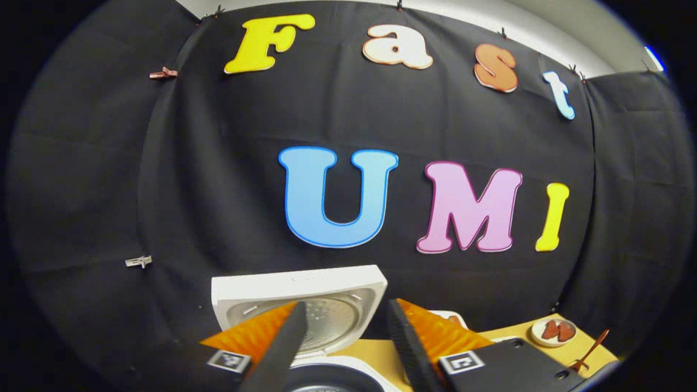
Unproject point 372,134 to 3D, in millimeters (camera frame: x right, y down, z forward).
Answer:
(65, -193, 620)

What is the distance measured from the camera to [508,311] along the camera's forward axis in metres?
0.601

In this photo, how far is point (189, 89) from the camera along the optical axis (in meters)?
0.595

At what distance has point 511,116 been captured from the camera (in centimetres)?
59.9

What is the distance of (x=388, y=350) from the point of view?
56.0cm

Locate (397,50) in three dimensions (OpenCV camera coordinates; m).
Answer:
(0.160, -0.538, 0.605)

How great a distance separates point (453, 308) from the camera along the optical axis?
617 mm

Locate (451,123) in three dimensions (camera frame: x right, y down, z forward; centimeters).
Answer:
(30.6, -24.7, 61.2)

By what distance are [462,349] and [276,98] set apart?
2.396ft

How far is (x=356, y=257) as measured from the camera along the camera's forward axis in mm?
629

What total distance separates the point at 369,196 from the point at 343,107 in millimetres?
297

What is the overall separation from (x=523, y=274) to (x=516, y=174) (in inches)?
15.67

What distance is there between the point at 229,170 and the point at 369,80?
0.520 m

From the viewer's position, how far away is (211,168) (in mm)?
617

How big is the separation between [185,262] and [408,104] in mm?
909

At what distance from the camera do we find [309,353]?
33.7cm

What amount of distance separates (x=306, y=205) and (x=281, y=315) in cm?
51.3

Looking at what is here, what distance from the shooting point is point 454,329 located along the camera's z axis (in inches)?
3.54
